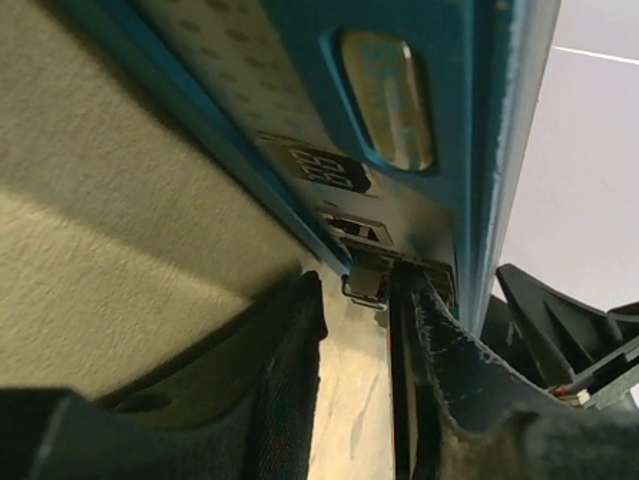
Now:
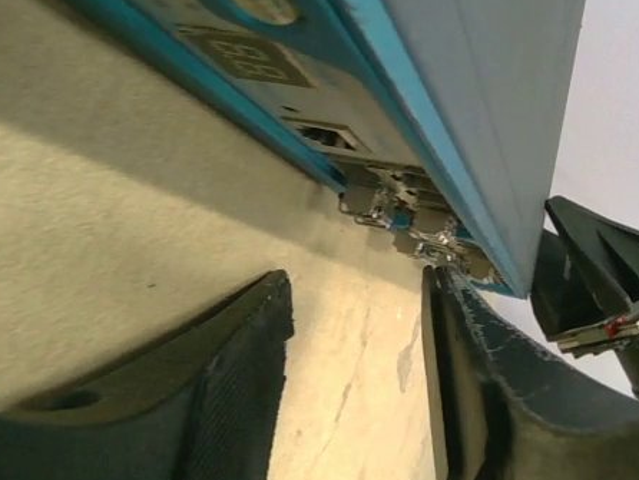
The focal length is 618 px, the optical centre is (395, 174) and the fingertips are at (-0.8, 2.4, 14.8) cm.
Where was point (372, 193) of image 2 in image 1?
[377, 277]
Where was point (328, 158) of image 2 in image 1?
[342, 242]
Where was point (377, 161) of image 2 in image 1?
[395, 252]
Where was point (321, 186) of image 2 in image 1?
[320, 267]
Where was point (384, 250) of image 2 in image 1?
[357, 318]
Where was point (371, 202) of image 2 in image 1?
[375, 286]
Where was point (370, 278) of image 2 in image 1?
[343, 348]
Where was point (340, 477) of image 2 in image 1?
out of view
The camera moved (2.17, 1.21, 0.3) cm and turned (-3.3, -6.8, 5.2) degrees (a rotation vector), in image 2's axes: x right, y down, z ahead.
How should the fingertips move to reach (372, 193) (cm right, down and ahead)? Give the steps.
In image 1: (377, 277)
Lens distortion: small
With the camera's turn undone = (377, 277) rotated by (3.3, 6.8, -5.2) degrees = (458, 239)
Disparity in x = 458 - 372 = 86 px
Pixels from centre = 458 - 395 = 63 px
Depth = (focal length × move right - pixels from centre × move ahead) / disparity = (618 × 2.17 - 63 × 0.3) / 86 = (1341.06 - 18.9) / 86 = 1322.16 / 86 = 15.4 cm
Right of the camera = (x - centre x) × depth / focal length = (372 - 395) × 15.4 / 618 = -0.6 cm
Down from the camera = (y - centre y) × depth / focal length = (193 - 174) × 15.4 / 618 = 0.5 cm
Offset = (right, down, depth) - fingertips = (-0.6, 0.5, 15.4) - (-0.8, 2.4, 14.8) = (0.2, -1.9, 0.6) cm
Would closing now pinch that exact spot? no
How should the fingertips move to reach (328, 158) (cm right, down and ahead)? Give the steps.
In image 1: (342, 242)
Lens distortion: small
With the camera's turn undone = (342, 242) rotated by (3.3, 6.8, -5.2) degrees = (420, 207)
Disparity in x = 420 - 328 = 92 px
Pixels from centre = 420 - 395 = 25 px
Depth = (focal length × move right - pixels from centre × move ahead) / disparity = (618 × 2.17 - 25 × 0.3) / 92 = (1341.06 - 7.5) / 92 = 1333.56 / 92 = 14.5 cm
Right of the camera = (x - centre x) × depth / focal length = (328 - 395) × 14.5 / 618 = -1.6 cm
Down from the camera = (y - centre y) × depth / focal length = (158 - 174) × 14.5 / 618 = -0.4 cm
Offset = (right, down, depth) - fingertips = (-1.6, -0.4, 14.5) - (-0.8, 2.4, 14.8) = (-0.8, -2.8, -0.3) cm
Would closing now pinch that exact spot? no
